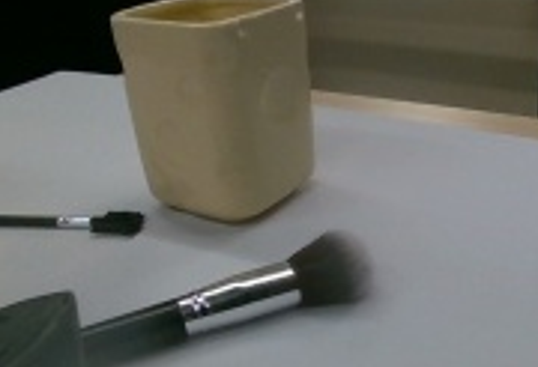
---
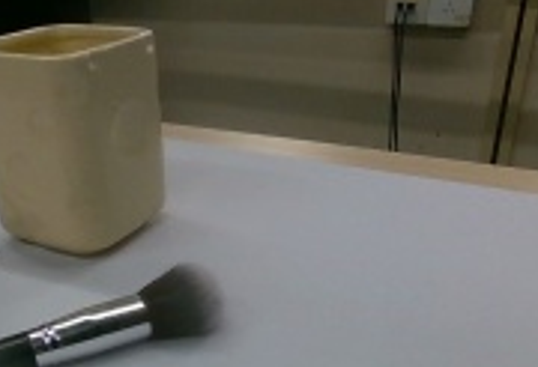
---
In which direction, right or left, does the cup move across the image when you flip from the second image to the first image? right
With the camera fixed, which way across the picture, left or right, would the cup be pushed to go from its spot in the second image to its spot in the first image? right
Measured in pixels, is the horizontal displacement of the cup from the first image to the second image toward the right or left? left
